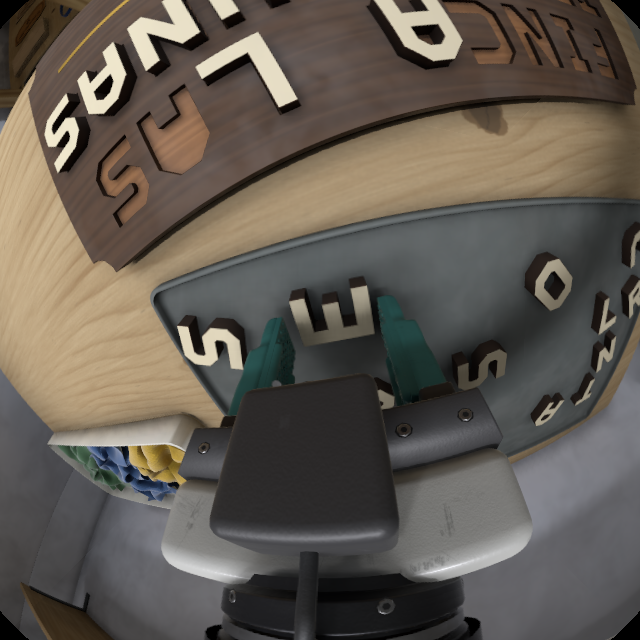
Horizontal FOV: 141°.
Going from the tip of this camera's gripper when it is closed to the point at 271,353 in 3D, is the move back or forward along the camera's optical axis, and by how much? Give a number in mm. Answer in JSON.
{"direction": "back", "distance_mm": 33}

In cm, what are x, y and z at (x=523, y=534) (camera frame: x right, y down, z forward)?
(4.2, 4.4, 2.9)

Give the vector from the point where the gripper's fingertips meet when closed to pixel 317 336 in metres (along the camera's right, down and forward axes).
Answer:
(-0.010, 0.007, 0.012)

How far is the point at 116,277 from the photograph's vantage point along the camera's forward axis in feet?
0.550

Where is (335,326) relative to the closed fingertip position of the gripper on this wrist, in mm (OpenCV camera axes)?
(1, 0, 8)

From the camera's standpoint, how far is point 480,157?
0.121 m

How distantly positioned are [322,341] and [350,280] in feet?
0.145

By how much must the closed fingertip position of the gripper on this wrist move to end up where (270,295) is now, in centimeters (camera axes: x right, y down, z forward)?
(-4.2, -2.0, 1.4)

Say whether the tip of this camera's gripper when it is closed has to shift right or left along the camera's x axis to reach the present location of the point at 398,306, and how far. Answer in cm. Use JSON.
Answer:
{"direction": "right", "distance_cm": 3.3}

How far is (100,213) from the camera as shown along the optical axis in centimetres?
12.1

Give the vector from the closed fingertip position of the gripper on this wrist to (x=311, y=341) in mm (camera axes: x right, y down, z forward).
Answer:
(-14, 11, 14)

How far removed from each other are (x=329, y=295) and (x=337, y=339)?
0.097 ft

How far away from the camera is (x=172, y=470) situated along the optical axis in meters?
0.290

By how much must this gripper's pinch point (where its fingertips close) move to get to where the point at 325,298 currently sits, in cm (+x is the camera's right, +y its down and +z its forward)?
(-0.5, -1.7, 0.6)

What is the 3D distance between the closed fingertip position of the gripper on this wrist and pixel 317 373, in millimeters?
65

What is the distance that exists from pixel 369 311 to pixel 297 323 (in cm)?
4.6

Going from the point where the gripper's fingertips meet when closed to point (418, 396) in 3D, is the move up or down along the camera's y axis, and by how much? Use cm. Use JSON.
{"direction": "down", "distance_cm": 2.3}

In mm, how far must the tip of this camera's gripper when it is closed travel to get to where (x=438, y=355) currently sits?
100

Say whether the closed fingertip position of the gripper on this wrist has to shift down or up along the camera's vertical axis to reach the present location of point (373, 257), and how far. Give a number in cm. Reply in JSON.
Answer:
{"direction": "up", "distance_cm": 4.3}

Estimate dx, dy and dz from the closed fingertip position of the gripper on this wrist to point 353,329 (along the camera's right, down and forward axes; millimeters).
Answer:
(13, 2, 9)
